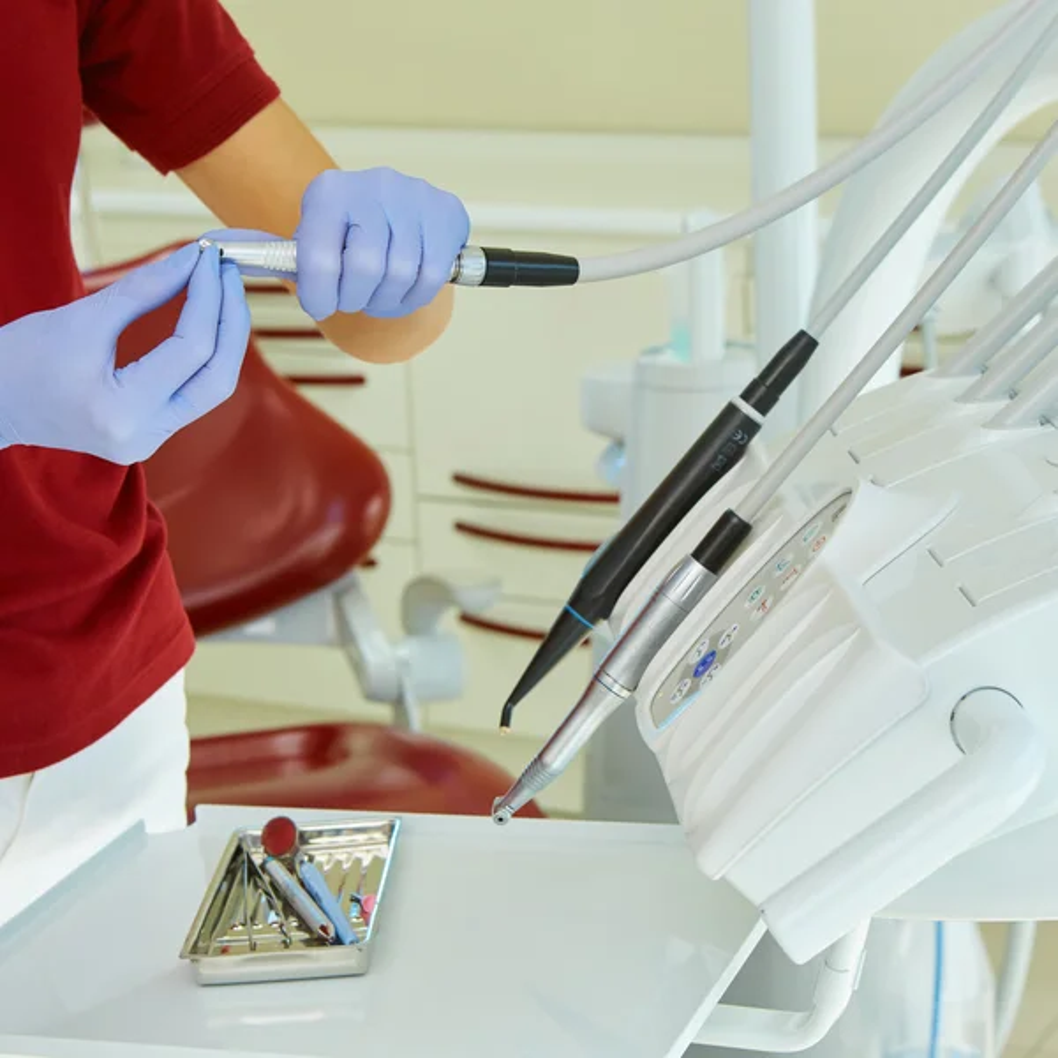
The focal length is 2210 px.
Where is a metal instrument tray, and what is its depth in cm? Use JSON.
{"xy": [268, 923], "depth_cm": 108.1}
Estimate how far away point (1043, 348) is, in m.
0.999
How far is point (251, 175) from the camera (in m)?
1.438
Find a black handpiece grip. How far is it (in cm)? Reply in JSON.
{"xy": [528, 268], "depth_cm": 106.7}
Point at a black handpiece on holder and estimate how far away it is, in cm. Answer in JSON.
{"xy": [662, 512], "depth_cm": 109.8}
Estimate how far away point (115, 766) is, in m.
1.414
